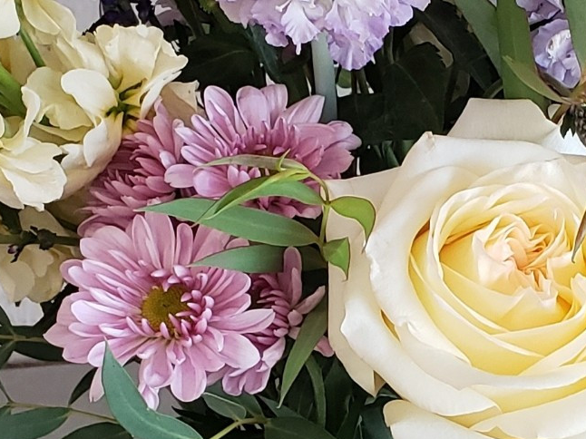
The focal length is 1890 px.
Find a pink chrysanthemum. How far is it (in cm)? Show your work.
Pixel: (161, 308)
Edge pixels: (63, 268), (260, 350)
Span in pixels = √((260 - 63)² + (350 - 268)²) = 213 px
Physical span ≈ 6.4 cm
Distance = focal length × physical span / span in pixels = 1890 × 6.4 / 213 = 56.8 cm
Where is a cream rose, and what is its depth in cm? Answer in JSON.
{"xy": [514, 305], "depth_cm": 54.1}
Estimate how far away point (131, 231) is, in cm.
57.1
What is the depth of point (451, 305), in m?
0.536
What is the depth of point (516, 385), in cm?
52.7
